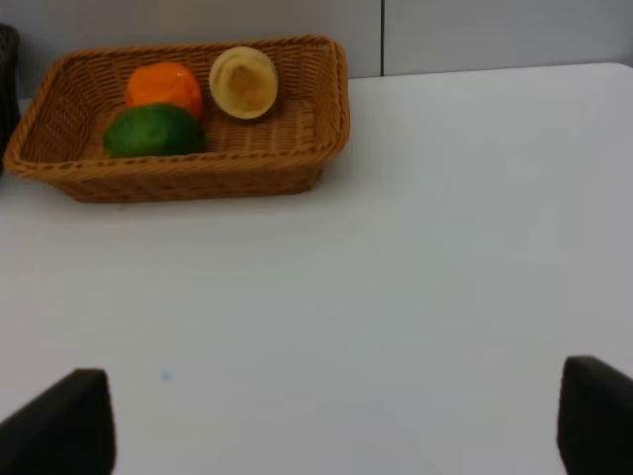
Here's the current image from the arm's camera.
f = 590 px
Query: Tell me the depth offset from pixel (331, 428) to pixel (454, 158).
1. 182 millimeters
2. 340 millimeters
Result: 1
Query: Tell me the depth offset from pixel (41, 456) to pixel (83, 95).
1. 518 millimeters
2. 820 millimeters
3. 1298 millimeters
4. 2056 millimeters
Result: 1
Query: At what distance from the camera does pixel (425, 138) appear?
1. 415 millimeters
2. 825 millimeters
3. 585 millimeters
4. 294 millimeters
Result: 3
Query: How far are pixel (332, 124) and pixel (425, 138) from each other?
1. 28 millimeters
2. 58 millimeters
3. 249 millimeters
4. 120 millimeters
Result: 4
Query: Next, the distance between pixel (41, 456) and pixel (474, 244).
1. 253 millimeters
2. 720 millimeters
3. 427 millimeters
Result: 3
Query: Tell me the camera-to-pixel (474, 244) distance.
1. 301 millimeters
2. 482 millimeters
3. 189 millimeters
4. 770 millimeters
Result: 2
